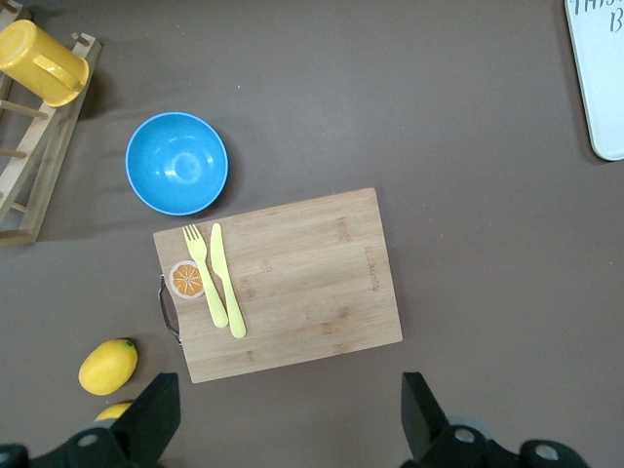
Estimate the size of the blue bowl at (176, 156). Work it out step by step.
Real span ≈ 13.6 cm
Edge pixels: (176, 112), (176, 214)
Span in the image = 214 - 112 = 102 px
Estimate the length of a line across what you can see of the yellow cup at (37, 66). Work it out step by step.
Real span ≈ 6.5 cm
Edge pixels: (24, 85), (56, 40)
Span in the image = √((56 - 24)² + (85 - 40)²) = 55 px
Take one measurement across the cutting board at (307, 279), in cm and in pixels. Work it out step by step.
Real span ≈ 32.2 cm
Edge pixels: (175, 306), (388, 264)
Span in the image = √((388 - 175)² + (306 - 264)²) = 217 px
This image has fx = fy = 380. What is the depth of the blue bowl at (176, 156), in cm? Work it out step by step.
Distance from the camera = focal length · real span / span in the image = 380 · 13.6 / 102 = 50.7 cm
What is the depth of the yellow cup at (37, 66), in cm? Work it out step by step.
Distance from the camera = focal length · real span / span in the image = 380 · 6.5 / 55 = 44.9 cm
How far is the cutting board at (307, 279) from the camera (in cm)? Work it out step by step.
Distance from the camera = focal length · real span / span in the image = 380 · 32.2 / 217 = 56.4 cm
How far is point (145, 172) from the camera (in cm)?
51.8
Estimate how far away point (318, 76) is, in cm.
54.1
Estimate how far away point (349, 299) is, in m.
0.565
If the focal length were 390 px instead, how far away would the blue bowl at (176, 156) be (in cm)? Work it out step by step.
Distance from the camera = focal length · real span / span in the image = 390 · 13.6 / 102 = 52.0 cm
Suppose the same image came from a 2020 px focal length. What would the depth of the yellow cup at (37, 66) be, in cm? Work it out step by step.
Distance from the camera = focal length · real span / span in the image = 2020 · 6.5 / 55 = 238.7 cm
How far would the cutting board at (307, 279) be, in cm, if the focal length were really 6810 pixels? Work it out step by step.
Distance from the camera = focal length · real span / span in the image = 6810 · 32.2 / 217 = 1010.5 cm
